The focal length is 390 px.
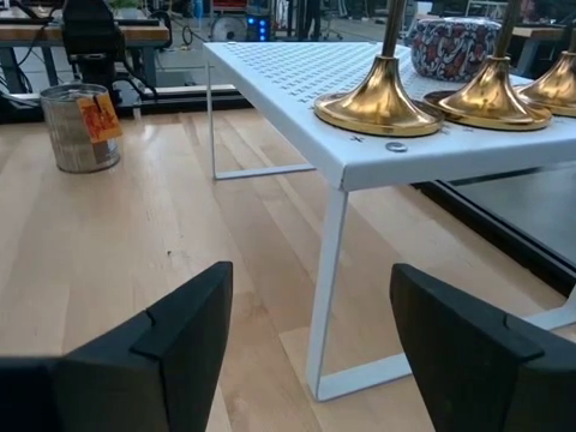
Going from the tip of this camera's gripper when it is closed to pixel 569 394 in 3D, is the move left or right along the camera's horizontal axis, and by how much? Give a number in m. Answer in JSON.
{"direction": "right", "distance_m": 0.028}

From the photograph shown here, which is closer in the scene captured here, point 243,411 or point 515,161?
point 515,161

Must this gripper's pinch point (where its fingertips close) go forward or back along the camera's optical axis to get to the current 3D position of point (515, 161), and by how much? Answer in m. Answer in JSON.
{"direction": "forward", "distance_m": 0.074}

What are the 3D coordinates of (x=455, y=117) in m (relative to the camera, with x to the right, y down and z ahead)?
(0.088, -0.052, 0.205)

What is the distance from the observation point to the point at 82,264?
1.065 ft

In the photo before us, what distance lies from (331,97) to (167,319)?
171mm

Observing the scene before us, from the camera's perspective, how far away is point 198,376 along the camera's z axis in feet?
0.248

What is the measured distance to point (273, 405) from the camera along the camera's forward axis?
22.7 centimetres

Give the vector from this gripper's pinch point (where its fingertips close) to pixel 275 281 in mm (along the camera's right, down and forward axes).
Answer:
(-19, 35, 211)

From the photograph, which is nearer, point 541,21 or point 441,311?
point 441,311

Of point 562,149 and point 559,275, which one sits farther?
point 559,275

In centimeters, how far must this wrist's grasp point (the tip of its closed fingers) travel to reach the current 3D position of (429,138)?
10.5

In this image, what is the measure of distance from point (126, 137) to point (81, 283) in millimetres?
331

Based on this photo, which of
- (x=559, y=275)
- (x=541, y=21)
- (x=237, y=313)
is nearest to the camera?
(x=237, y=313)

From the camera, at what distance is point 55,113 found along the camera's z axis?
43.2 centimetres

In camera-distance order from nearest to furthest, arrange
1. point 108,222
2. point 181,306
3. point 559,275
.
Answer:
point 181,306 → point 559,275 → point 108,222

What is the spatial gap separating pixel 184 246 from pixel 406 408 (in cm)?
22.3

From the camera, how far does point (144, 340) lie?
6.3cm

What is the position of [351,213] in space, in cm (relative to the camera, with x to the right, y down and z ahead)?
(6.7, -0.3, 42.1)

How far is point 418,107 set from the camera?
0.196 m

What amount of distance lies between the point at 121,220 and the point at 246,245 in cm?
13.2

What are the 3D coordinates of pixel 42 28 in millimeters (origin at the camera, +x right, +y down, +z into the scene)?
(-1006, -770, 1559)

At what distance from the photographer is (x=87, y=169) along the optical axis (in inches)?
18.41

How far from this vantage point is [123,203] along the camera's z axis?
1.356 feet

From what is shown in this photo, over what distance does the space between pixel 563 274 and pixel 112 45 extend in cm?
64.4

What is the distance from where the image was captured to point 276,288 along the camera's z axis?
31.4 centimetres

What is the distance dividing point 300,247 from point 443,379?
0.283m
